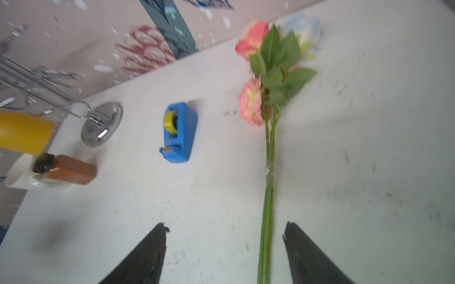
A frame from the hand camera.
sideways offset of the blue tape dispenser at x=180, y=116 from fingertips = left by 10 centimetres
